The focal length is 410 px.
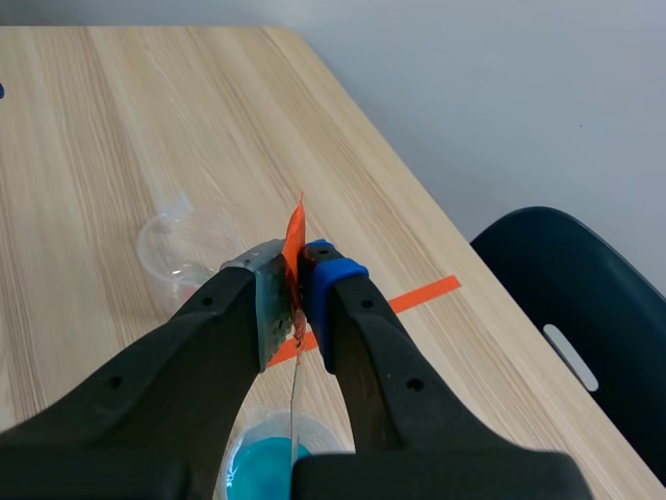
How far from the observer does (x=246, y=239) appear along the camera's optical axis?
516 mm

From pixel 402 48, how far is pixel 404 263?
1.776 ft

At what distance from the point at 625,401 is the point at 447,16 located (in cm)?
73.8

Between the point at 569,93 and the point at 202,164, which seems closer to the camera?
the point at 202,164

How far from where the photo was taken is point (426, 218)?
0.623 m

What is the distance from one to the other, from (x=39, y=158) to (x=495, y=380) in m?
0.628

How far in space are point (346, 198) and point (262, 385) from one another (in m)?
0.300

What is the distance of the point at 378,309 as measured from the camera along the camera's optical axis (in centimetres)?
8.9

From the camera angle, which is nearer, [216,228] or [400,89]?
[216,228]

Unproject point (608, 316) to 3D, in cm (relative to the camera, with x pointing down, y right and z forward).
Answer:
(9.3, 36.7, 55.0)

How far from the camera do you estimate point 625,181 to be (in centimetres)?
103.6

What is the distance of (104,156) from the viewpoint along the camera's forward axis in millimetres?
533

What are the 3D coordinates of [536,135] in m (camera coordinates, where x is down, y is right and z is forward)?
(-0.271, 0.476, 0.977)

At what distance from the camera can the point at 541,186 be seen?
1088 mm

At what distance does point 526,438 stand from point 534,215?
31.6 cm

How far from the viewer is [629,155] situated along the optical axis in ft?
3.204

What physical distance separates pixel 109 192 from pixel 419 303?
41.5cm

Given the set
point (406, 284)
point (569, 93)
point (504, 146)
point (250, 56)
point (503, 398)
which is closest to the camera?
point (503, 398)

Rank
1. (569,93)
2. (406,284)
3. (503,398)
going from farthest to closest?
1. (569,93)
2. (406,284)
3. (503,398)

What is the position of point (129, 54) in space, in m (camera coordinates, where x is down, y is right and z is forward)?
(-0.324, -0.351, 0.673)

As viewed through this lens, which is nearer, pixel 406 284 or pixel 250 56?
pixel 406 284

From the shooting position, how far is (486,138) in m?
1.001

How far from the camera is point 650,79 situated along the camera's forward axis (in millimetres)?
833
